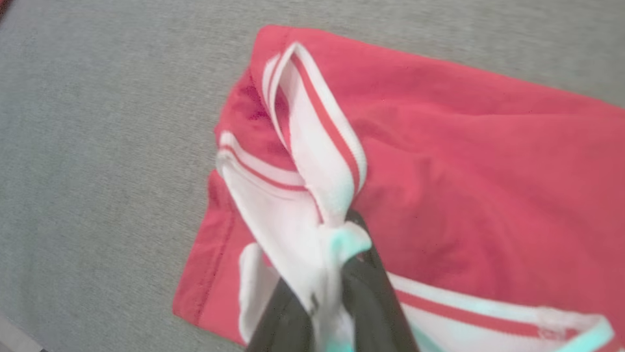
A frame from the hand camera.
Looking at this photo, what's the depth of the spot at <123, 82>? Use cm. Leave out the unit.
23.1
is the spot at <477, 194> closer than 9 centimeters to the camera
Return a boolean.
False
Measured from the camera, is the spot at <390, 158> farther than the spot at <187, 70>? Return a boolean.
False
Which has the lower depth value, the spot at <571, 50> or the spot at <113, 122>?
spot at <571, 50>
Can you tell how far the spot at <49, 269> is from the camera? Use cm. Leave out the unit.
22.8
I need the actual distance from the spot at <49, 269> to the spot at <477, 194>, not the on-screen one. Use cm. Leave out the unit.
28.4
